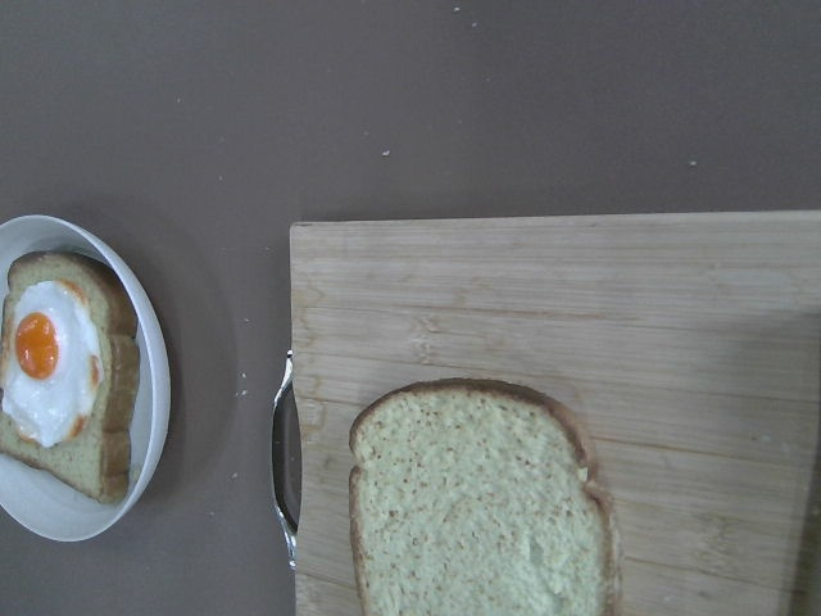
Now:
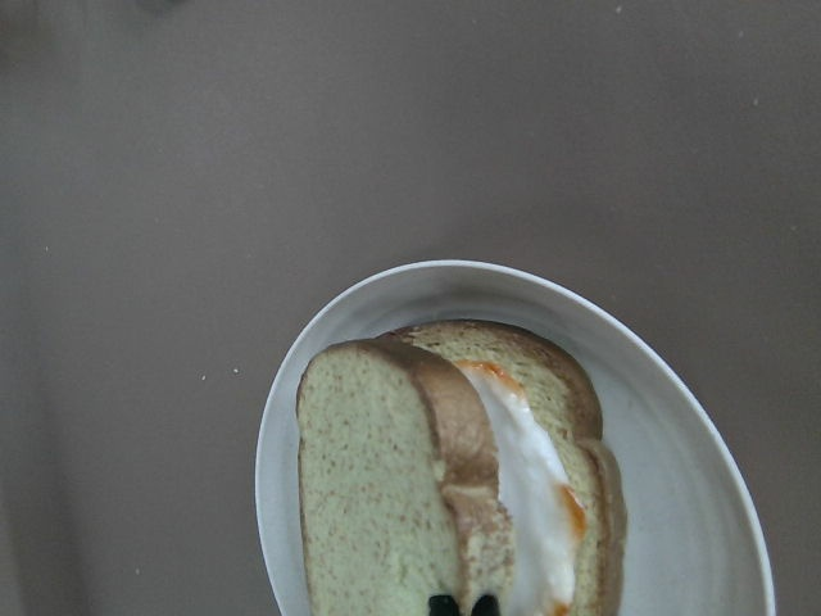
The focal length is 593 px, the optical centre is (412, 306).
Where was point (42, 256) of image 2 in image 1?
out of view
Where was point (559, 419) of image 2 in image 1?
[101, 321]
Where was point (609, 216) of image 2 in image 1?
[159, 215]
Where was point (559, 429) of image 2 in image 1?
[99, 326]
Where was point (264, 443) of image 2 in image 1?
out of view
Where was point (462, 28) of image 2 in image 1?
[112, 72]
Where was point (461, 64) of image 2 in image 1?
[108, 95]
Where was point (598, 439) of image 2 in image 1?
[128, 336]
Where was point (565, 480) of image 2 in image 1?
[95, 353]
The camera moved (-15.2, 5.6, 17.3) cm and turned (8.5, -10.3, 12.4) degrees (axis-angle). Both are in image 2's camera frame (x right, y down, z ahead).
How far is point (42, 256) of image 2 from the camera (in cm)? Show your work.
Same point in image 1: out of view, so can't triangulate
Depth by eye ≈ 43.4 cm
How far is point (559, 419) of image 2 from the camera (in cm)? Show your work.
Same point in image 1: (101, 321)
Lens distortion: small
Corrected for the turn = (101, 321) rotated by (-8.5, 10.3, -12.4) degrees = (240, 458)
Parallax in x = 240 - 559 = -319 px
Pixels from centre = 240 - 412 = -172 px
Depth = (focal length · move right - pixels from centre · move ahead) / parallax = (593 · (-15.2) - (-172) · 17.3) / (-319) = (-9013.6 - (-2975.6)) / (-319) = -6038 / (-319) = 18.9 cm
